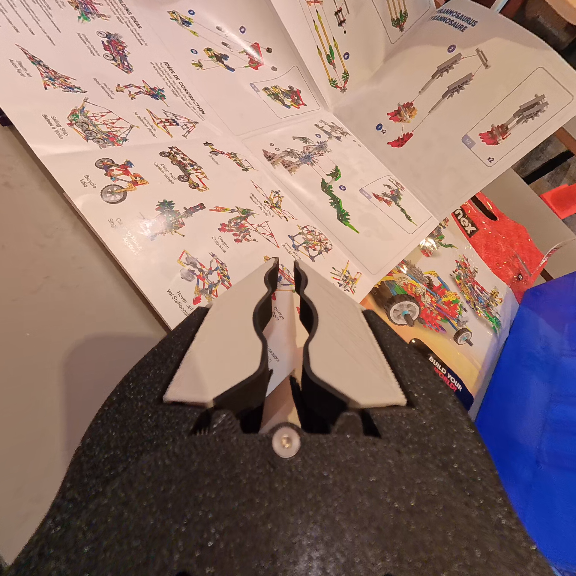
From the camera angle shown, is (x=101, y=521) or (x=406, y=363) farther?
(x=406, y=363)

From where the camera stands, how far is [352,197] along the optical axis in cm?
22.5

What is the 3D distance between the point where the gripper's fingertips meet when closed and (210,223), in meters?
0.062

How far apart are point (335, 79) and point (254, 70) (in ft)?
0.313

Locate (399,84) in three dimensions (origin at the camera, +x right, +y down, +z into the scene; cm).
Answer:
(12.0, -21.9, 26.0)

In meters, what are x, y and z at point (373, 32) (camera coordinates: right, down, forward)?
(0.094, -0.280, 0.265)

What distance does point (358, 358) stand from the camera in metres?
0.075

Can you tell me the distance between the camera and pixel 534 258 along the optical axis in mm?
320

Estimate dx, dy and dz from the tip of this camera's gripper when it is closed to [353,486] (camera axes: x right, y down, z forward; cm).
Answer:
(1.2, 5.2, -10.7)

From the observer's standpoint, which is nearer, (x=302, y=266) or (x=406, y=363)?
(x=406, y=363)

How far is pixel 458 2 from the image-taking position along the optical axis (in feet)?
0.768

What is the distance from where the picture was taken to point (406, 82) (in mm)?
256

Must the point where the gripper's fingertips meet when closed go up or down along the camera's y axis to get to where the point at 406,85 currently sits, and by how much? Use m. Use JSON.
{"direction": "up", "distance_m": 0.200}

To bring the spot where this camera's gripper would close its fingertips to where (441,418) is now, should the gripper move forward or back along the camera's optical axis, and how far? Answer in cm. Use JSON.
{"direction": "back", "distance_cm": 9.2}

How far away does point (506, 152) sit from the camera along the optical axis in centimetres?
23.2

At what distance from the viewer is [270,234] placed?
7.06 inches

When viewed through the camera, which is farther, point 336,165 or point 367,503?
point 336,165

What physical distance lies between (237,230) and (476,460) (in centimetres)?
16.0

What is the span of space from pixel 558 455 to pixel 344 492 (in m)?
0.186

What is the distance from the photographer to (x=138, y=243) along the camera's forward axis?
14.1 cm

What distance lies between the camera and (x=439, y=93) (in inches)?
9.60

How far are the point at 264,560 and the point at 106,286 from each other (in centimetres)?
16.4

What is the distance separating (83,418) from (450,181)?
1.173ft

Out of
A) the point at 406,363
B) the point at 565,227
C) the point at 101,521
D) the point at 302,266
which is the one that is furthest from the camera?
the point at 565,227

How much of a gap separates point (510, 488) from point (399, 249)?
171mm

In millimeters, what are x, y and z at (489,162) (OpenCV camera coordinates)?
(199, -124, 239)

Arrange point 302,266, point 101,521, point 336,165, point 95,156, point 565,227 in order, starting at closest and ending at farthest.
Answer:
point 101,521
point 302,266
point 95,156
point 336,165
point 565,227
